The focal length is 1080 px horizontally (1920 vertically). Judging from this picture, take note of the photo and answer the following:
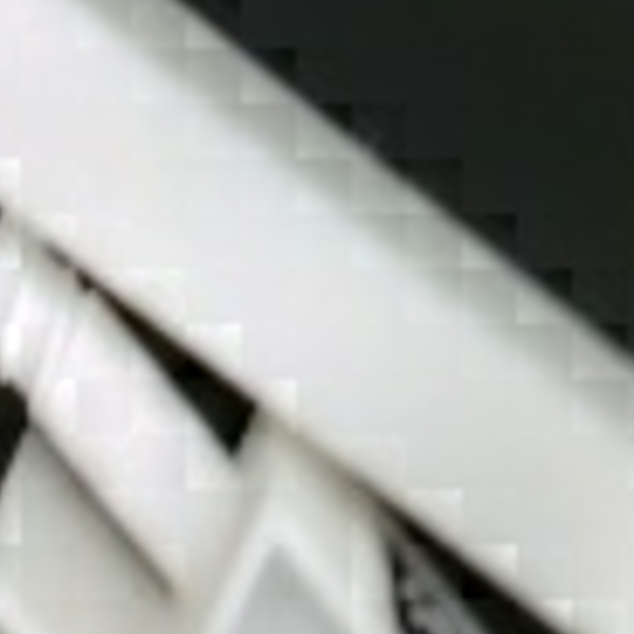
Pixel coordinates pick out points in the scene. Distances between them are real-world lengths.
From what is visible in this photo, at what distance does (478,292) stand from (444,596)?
4.2 centimetres

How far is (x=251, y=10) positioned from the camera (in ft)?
0.599

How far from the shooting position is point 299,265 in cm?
16.0

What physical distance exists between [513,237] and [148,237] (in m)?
0.067

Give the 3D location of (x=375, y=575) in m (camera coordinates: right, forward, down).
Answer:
(0.010, 0.182, 0.024)

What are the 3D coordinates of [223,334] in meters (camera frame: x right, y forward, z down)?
(-0.014, 0.162, 0.001)

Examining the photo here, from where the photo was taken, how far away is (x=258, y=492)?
0.565 ft

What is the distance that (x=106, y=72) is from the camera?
155 millimetres

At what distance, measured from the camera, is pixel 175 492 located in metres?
0.175

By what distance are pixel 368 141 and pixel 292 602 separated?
1.95 inches

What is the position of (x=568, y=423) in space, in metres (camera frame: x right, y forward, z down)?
(0.038, 0.165, 0.009)

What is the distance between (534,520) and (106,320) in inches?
2.71

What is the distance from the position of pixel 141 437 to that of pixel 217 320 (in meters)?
0.021

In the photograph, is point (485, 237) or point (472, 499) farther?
point (485, 237)

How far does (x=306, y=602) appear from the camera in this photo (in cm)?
20.0

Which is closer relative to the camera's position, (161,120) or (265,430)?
(161,120)

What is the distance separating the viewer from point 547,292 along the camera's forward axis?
0.629 feet

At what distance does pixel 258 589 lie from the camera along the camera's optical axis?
199mm

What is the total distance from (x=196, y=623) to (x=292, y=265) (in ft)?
0.130

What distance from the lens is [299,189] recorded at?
0.520 feet

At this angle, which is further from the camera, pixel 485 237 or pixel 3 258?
pixel 485 237
